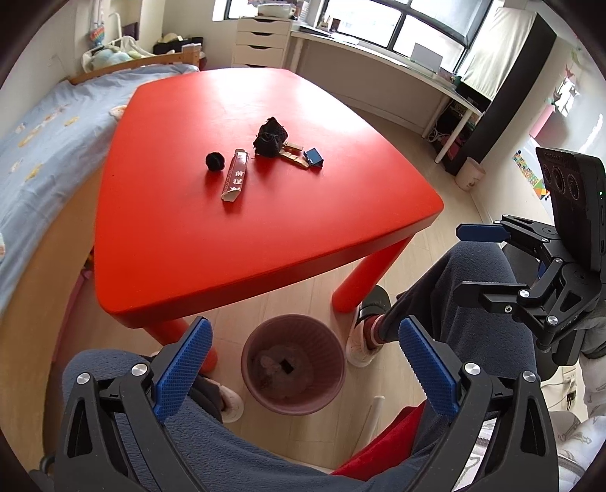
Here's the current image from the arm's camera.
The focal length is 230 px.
[request] whether the small blue box at pixel 313,156 is farther from the viewer than the pink bin at pixel 294,367
Reply YES or NO.
[reply] NO
[request] Depth of the point at 391,140 from the viewer? Round it.
[reply] Roughly 1.54 m
[request] Estimate depth: the red table at pixel 265,227. Round it.
[reply] Roughly 0.24 m
[request] the camera and the point at 461,273 more than 0.6 m apart? Reply YES or NO.
[reply] NO
[request] Tell me how far it is between the pink bin at pixel 294,367 and the small black ball at pixel 215,162. Round it.
[reply] Roughly 0.54 m
[request] Between the red table at pixel 265,227 and the point at 246,430, how far is it? Round it.
[reply] Roughly 0.55 m
